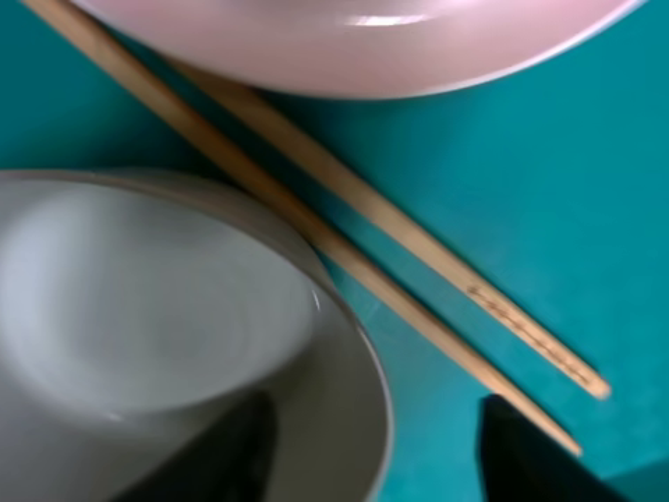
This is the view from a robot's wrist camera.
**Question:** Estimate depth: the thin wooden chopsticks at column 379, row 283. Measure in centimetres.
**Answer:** 13.8cm

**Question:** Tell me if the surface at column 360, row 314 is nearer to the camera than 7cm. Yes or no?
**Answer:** no

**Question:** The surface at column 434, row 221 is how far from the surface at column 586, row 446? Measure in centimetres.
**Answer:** 12.4cm

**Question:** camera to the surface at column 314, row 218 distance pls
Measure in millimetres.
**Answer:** 130mm

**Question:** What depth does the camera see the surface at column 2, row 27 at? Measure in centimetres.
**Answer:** 11.2cm

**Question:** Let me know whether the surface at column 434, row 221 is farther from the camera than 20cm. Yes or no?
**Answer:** no

